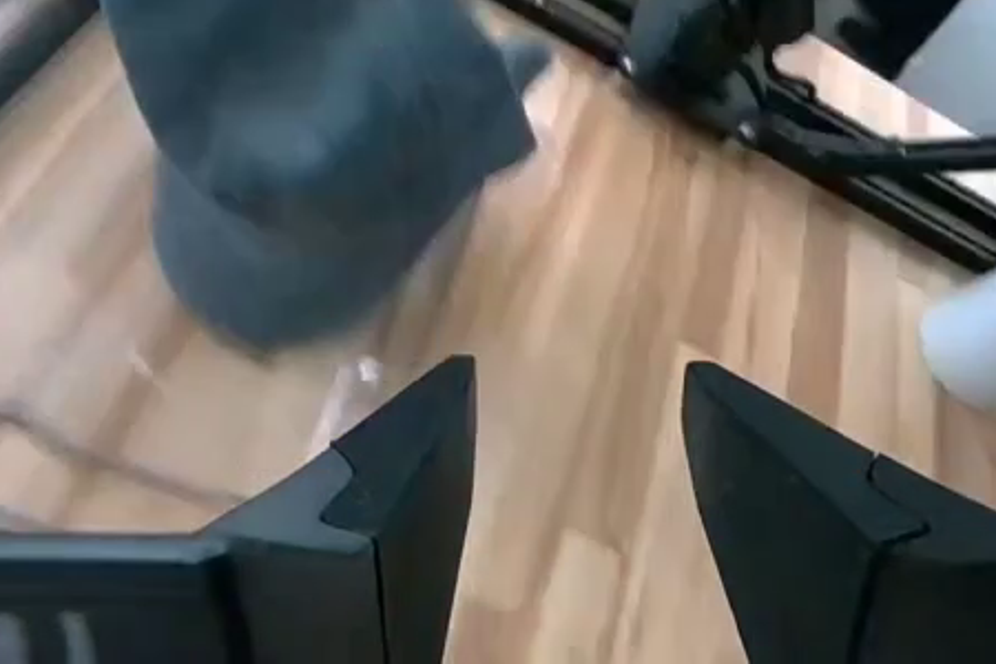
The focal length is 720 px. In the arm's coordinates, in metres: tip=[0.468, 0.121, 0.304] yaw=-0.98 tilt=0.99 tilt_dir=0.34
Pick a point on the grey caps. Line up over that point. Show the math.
Grey caps: at (306, 113)
Spot straight below the gripper: (340, 637)
Error right in the picture ≈ -0.058 m
Error up in the picture ≈ 0.158 m
Picture right, in the arm's axes = (cos(yaw), sin(yaw)) = (cos(-0.98), sin(-0.98)) = (0.557, -0.830)
Picture up, in the arm's axes = (-sin(yaw), cos(yaw)) = (0.830, 0.557)
Move = error right × picture right + error up × picture up = -0.058 × (0.557, -0.830) + 0.158 × (0.830, 0.557) = (0.099, 0.136) m
Target = tip + move = (0.468, 0.121) + (0.099, 0.136) = (0.567, 0.257) m
Length of the move = √(0.099² + 0.136²) = 0.168 m
Lined up before moving (within 0.02 m)? 0.168 ≥ 0.02, so no
